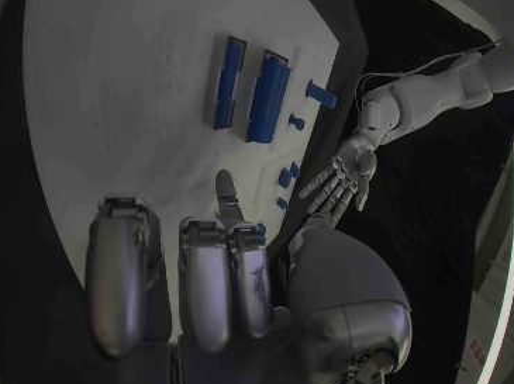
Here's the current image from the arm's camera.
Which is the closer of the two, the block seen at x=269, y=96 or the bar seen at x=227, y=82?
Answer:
bar
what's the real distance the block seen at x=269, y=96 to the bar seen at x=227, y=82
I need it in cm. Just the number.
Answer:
4
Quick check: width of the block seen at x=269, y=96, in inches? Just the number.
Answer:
1
